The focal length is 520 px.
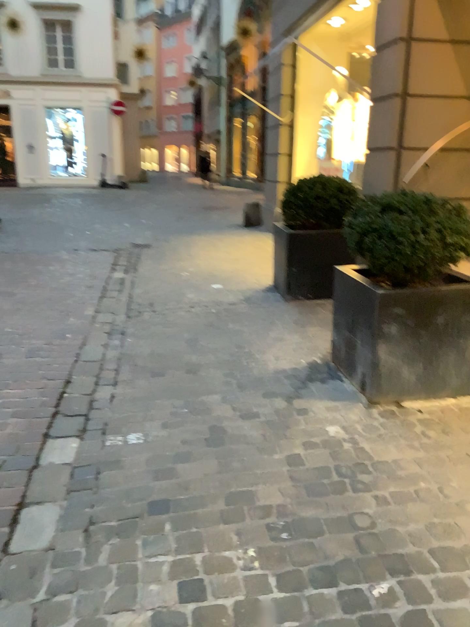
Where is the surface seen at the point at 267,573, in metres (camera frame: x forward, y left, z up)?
(1.60, -0.10, -0.82)

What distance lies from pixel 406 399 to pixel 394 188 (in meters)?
2.20

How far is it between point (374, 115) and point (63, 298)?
3074 mm

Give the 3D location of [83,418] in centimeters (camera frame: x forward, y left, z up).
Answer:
(256, 74, -55)

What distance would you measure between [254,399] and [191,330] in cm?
115

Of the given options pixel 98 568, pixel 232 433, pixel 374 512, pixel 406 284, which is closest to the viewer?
pixel 98 568

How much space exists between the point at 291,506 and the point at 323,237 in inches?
110

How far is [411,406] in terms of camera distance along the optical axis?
2.61 m

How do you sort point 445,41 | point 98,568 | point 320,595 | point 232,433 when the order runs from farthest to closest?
point 445,41 → point 232,433 → point 98,568 → point 320,595

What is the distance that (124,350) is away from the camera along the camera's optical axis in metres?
3.41

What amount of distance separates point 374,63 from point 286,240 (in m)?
1.63

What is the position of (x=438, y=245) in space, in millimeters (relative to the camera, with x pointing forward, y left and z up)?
(2416, -952, 287)

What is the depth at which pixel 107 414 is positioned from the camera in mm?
2604

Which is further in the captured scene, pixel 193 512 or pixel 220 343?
pixel 220 343

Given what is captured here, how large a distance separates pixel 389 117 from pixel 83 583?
3967 mm

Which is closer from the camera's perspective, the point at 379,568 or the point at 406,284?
the point at 379,568

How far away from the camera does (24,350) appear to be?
3383 mm

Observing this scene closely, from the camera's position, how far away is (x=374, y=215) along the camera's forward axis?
2.63 metres

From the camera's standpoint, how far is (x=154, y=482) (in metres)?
2.05

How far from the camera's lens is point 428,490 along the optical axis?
77.8 inches

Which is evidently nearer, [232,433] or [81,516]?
[81,516]

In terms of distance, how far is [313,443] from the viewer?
231cm

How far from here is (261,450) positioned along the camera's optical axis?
226 centimetres
